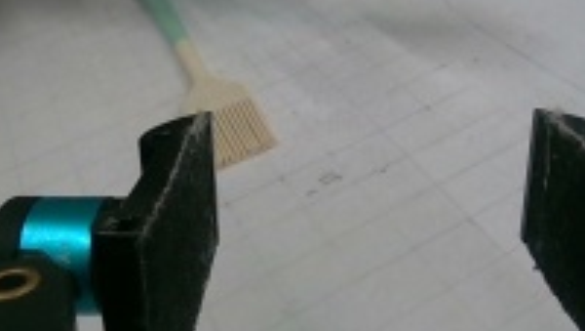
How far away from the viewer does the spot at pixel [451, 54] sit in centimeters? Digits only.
29.6
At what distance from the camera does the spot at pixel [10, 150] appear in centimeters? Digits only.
30.0
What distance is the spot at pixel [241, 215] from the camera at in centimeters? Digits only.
24.6
